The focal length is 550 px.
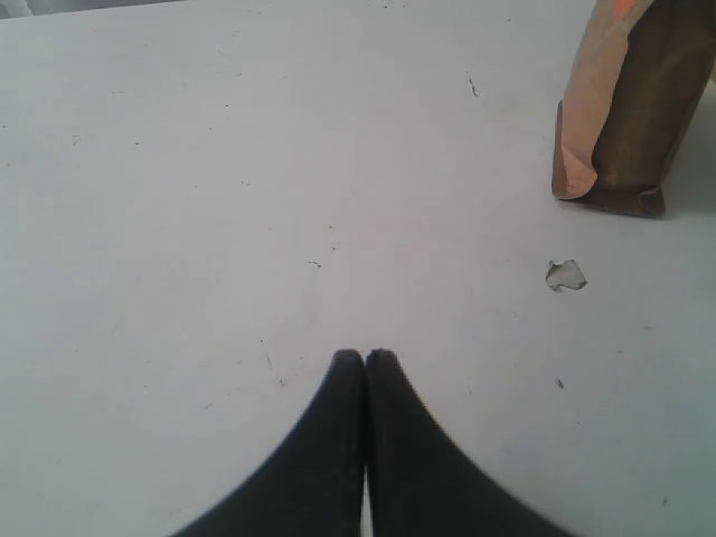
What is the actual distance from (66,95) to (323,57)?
0.232 meters

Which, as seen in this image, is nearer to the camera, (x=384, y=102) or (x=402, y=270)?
(x=402, y=270)

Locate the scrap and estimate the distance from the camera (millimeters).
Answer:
(565, 274), 298 millimeters

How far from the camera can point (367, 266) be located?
313mm

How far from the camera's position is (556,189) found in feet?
1.113

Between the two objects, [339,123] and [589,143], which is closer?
[589,143]

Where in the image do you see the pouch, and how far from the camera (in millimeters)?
(627,112), 295 millimeters

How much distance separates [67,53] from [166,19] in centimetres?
11.0

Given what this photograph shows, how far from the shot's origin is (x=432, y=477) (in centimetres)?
7.1

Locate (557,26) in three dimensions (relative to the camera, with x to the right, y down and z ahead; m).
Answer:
(0.189, -0.204, 0.521)

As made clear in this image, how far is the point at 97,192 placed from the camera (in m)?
0.386

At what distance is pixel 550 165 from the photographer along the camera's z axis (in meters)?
0.370

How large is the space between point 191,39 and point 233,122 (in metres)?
0.178

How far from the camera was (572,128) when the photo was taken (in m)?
0.319

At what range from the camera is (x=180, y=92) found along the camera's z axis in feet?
1.591

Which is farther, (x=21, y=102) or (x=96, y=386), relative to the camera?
(x=21, y=102)

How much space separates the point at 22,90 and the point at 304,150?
0.960ft

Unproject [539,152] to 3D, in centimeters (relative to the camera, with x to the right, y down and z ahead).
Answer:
(12.7, -6.3, 38.2)

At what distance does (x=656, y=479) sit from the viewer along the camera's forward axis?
21.8 cm
